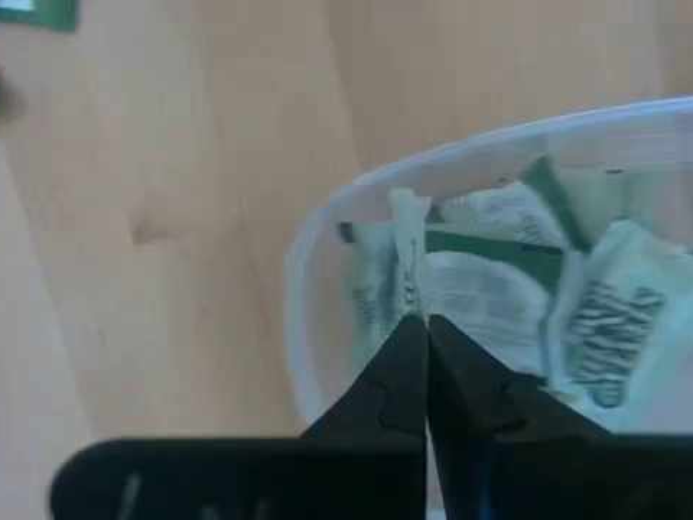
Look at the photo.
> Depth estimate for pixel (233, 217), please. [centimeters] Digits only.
17.5
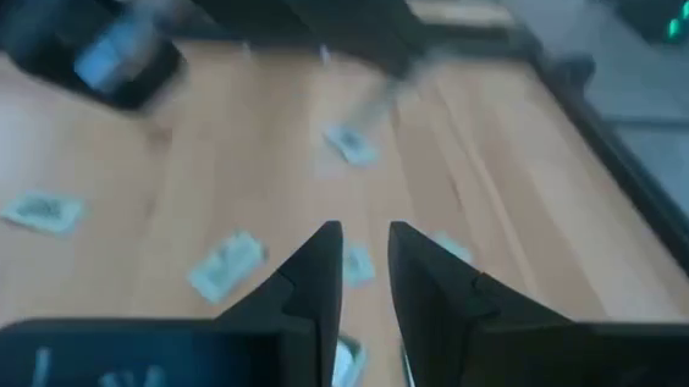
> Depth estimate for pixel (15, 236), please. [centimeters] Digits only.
30.8
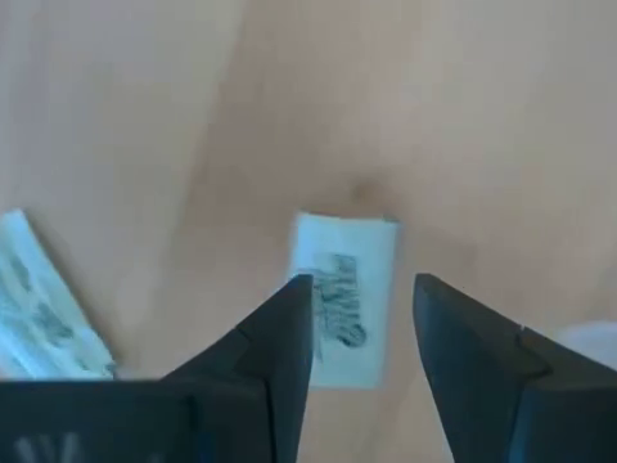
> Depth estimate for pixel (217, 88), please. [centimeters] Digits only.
11.8
